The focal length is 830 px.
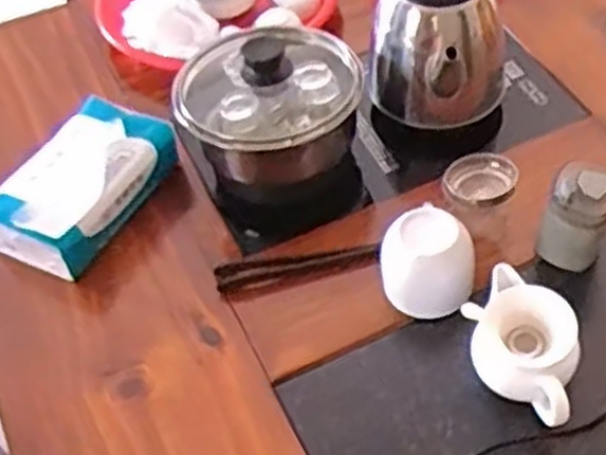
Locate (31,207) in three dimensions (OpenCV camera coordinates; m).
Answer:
(-0.219, -0.015, 0.733)

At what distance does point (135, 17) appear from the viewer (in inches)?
36.42

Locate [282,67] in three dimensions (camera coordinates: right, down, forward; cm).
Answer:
(-1.4, -13.7, 73.7)

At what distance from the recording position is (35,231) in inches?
28.21

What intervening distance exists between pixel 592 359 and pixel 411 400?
0.483 feet

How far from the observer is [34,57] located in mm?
1039

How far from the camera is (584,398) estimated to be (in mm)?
609

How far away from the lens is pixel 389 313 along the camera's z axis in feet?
2.242

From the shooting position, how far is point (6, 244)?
2.483ft

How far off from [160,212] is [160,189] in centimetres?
2.1

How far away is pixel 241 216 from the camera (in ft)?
2.624

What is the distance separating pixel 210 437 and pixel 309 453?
0.249ft

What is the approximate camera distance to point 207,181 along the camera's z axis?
79.7 cm

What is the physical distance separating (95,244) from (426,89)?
32.7 cm

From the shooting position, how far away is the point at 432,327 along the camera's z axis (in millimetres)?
679

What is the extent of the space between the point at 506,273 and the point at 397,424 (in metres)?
0.142

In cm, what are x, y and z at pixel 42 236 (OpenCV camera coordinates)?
(-20.6, 0.9, 71.7)
